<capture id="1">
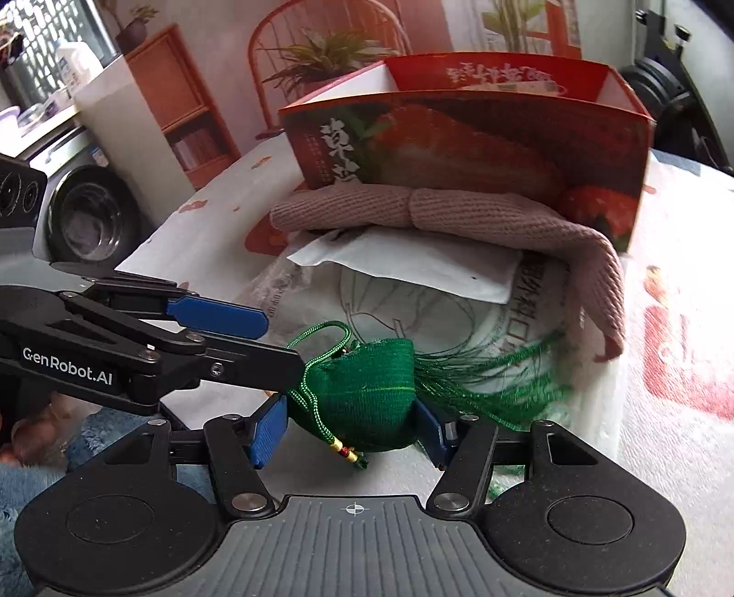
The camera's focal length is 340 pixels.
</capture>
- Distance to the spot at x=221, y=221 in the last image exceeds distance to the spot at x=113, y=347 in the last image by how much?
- approximately 36.2 centimeters
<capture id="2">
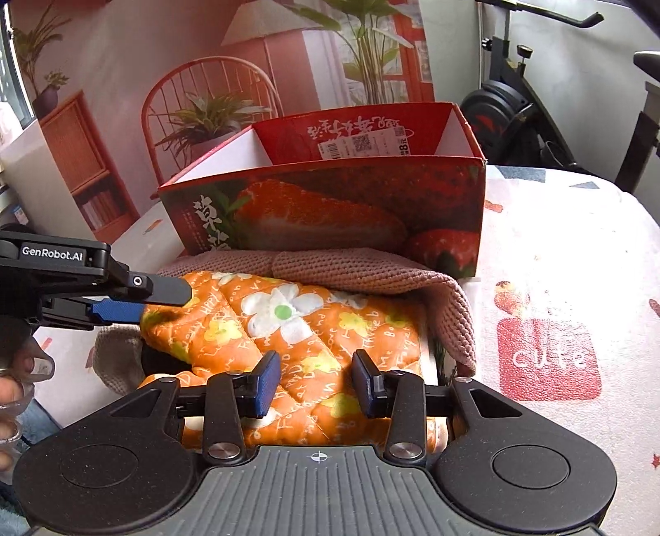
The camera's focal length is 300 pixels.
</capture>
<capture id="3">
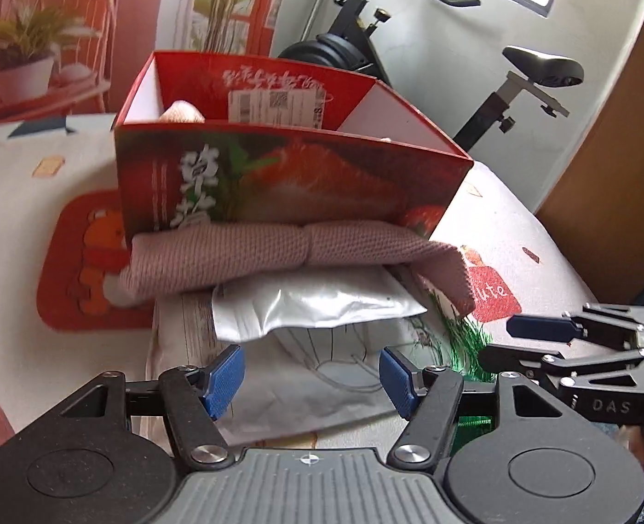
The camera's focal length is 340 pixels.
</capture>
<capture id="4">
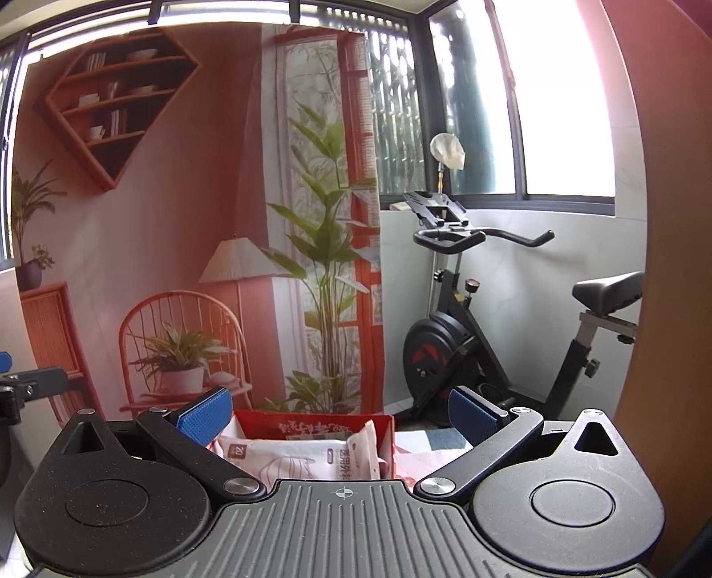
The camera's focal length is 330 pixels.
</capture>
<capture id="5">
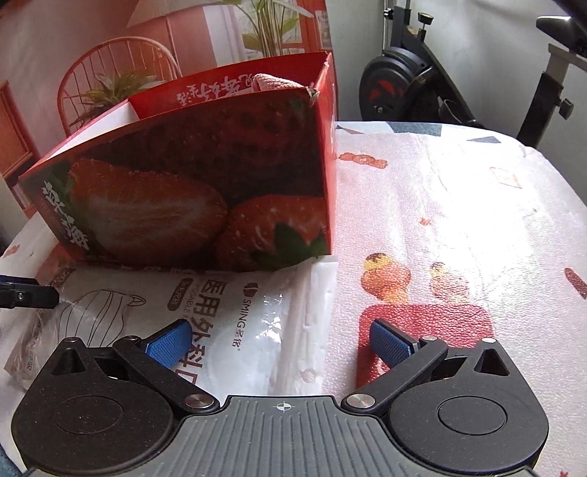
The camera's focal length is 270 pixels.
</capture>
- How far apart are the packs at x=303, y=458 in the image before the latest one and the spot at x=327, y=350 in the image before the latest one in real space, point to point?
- approximately 67.1 centimeters
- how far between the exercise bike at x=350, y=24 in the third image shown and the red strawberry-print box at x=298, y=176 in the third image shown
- approximately 104.6 centimeters
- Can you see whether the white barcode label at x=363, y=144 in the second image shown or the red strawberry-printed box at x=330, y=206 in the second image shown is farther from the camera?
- the white barcode label
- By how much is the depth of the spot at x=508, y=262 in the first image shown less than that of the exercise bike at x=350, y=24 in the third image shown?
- 76.8 centimeters
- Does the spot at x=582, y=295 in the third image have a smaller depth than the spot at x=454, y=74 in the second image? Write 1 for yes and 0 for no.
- 1
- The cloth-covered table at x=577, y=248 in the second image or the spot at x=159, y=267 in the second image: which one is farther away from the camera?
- the spot at x=159, y=267 in the second image
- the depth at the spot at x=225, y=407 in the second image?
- approximately 7.5 centimeters
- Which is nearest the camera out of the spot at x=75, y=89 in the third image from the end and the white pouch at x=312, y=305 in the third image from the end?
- the white pouch at x=312, y=305 in the third image from the end
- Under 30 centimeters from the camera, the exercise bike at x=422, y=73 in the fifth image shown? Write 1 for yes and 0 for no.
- 0
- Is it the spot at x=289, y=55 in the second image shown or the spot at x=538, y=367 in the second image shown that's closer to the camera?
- the spot at x=538, y=367 in the second image shown
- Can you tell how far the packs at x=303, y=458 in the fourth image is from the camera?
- approximately 48.6 centimeters
